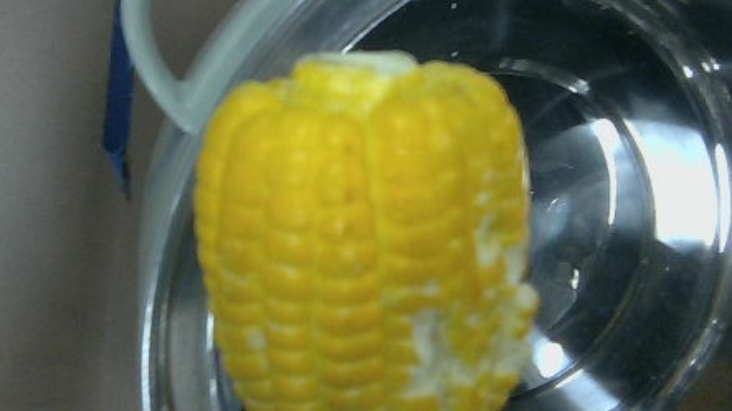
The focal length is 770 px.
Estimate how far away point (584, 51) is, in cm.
27.8
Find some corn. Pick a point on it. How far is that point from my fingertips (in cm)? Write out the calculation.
Where the fingertips would meet: at (351, 394), depth ≈ 16.0 cm
Corn: at (362, 179), depth ≈ 11.4 cm
Forward = object depth - fingertip depth = 11.4 - 16.0 = -4.6 cm
Right of the fingertips ≈ -0.2 cm
Down from the fingertips ≈ -4.9 cm
Distance = √(forward² + right² + down²) = √((-4.6)² + (-0.2)² + (-4.9)²) = 6.7 cm
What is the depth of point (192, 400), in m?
0.187
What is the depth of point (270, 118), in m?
0.116
